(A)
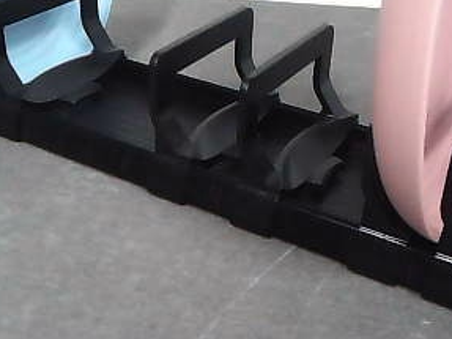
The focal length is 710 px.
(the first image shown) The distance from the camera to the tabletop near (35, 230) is 355 mm.
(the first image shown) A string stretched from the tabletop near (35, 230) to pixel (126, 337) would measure 91 mm.
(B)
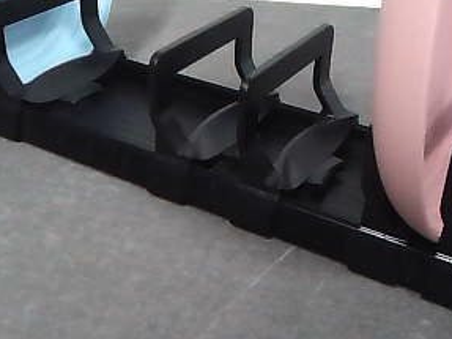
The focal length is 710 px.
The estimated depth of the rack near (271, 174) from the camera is 368 mm.
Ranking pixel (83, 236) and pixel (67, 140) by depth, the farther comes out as pixel (67, 140).
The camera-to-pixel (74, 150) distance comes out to 417 mm.
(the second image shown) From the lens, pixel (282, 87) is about 530 mm away.
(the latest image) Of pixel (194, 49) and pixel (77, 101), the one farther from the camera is pixel (77, 101).
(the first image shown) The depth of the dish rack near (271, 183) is 369 mm.
